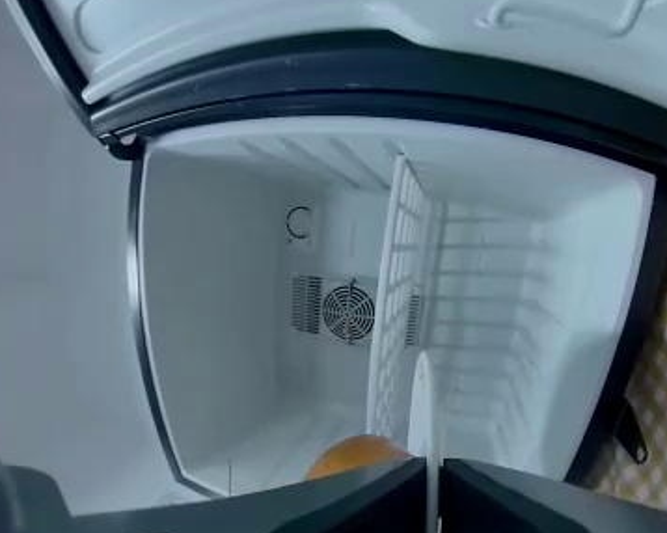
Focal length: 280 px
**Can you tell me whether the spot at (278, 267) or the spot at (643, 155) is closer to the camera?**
The spot at (643, 155).

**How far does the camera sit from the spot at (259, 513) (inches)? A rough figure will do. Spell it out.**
Two inches.

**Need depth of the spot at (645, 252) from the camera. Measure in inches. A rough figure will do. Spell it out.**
Four inches.

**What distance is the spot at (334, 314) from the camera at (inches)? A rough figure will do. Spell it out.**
Seventeen inches.

